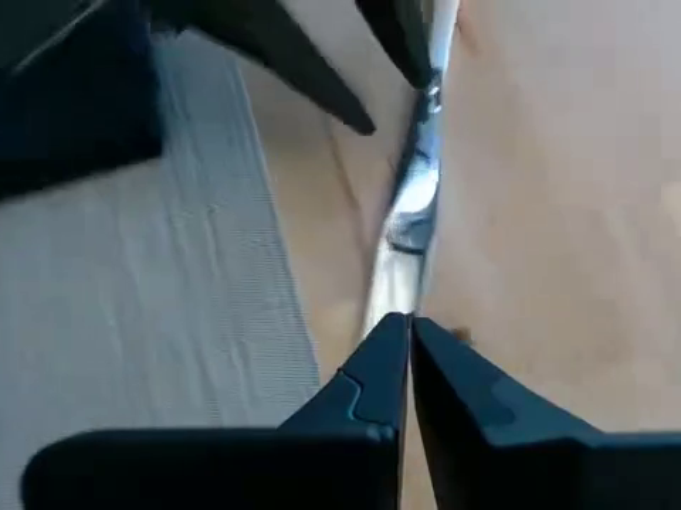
- the blade @ [412, 213] camera depth: 18 cm
- the spot at [95, 150] depth: 20 cm
- depth reading for the spot at [501, 177]: 18 cm
